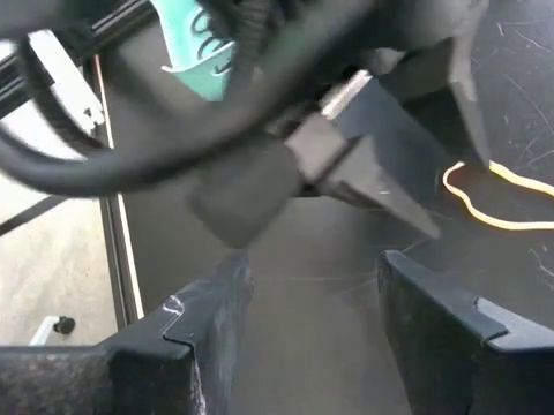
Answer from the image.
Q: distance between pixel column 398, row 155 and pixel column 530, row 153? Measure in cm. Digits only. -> 8.0
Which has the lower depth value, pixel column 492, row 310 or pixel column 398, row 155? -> pixel column 492, row 310
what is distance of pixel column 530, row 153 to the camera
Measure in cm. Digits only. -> 23.1
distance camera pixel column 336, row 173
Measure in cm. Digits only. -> 14.2
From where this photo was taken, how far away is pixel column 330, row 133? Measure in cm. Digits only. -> 14.4
